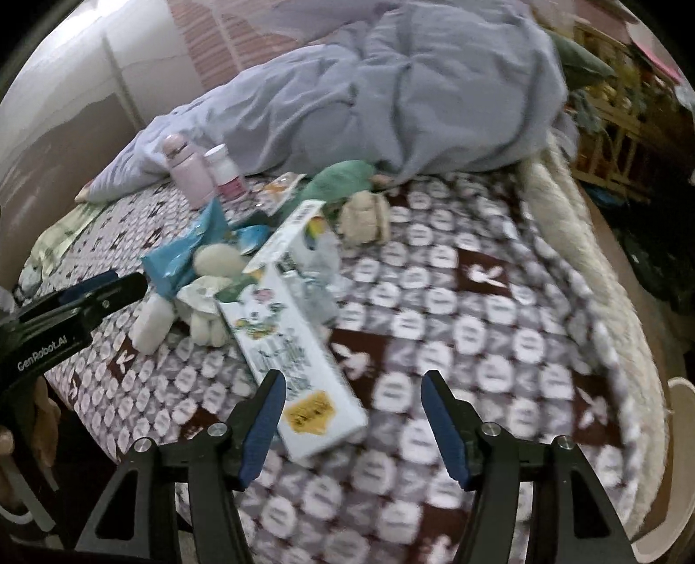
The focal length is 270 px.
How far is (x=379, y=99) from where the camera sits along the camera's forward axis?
26.5 cm

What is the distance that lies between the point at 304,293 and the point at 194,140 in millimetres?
582

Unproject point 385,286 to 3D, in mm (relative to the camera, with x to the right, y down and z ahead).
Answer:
(33, 4, 236)

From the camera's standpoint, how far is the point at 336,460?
5.59 inches

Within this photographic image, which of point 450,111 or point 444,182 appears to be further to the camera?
point 444,182

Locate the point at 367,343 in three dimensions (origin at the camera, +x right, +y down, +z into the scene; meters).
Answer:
(0.015, 0.046, 0.199)

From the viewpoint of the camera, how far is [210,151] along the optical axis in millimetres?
387

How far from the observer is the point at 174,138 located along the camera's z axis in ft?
1.214

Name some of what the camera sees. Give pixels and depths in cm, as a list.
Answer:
- box (290, 233): 24.2 cm
- carton (293, 347): 14.7 cm
- beige plush (365, 215): 25.1 cm
- blue wrapper (189, 255): 25.6 cm

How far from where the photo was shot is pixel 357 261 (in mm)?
269

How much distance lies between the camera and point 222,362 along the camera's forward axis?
0.225 m

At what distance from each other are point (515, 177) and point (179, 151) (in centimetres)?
52.3

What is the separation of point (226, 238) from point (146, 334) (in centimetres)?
14.5

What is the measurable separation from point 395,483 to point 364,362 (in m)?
0.088

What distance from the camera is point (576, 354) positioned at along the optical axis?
14.0 centimetres

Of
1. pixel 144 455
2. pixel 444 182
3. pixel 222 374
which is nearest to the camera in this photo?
pixel 144 455

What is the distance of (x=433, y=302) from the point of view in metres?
0.209
